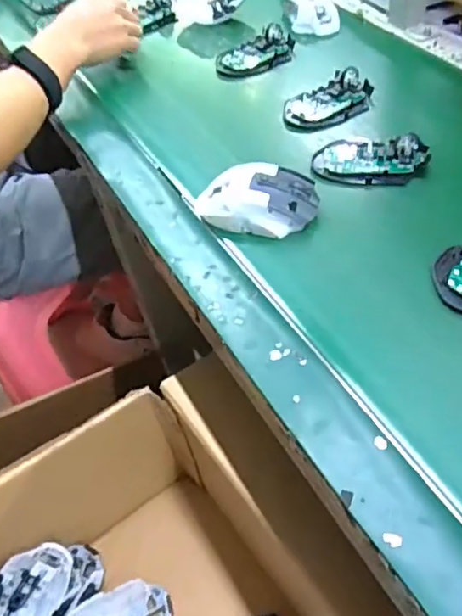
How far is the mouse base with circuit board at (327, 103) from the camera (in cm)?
65.4
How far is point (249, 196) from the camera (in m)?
0.508
